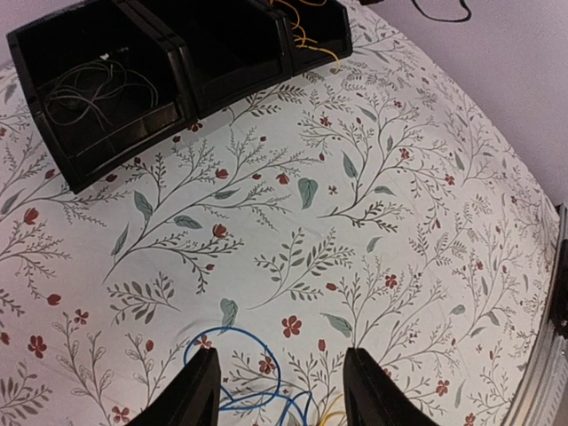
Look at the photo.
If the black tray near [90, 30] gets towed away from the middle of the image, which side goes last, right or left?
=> Right.
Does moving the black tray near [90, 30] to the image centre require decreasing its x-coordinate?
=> No.
